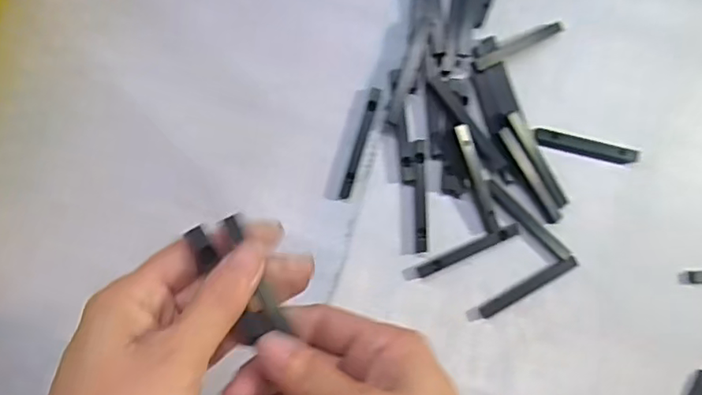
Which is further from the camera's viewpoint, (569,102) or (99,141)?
(569,102)

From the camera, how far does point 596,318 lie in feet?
1.36

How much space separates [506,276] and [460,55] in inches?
6.13

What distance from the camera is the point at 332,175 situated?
39.1 centimetres

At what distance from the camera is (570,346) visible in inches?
16.10

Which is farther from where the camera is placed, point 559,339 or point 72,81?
point 559,339

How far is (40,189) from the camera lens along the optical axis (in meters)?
0.37

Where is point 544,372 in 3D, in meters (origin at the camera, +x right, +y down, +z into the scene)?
(0.135, 0.122, 0.406)

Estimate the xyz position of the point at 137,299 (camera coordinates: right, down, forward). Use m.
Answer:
(-0.082, 0.039, 0.223)

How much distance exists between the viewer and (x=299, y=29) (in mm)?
394

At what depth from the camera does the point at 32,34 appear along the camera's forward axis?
0.36 meters

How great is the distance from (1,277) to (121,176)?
3.80 inches

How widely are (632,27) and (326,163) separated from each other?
0.24 metres

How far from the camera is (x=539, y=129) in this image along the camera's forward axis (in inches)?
16.05

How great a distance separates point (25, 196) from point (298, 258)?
0.686 ft

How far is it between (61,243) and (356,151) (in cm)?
19.9

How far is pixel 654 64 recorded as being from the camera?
1.392ft

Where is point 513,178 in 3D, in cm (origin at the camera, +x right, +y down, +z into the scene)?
(11.2, -1.3, 40.0)

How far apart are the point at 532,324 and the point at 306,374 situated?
22.6cm

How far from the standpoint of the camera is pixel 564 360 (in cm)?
40.9
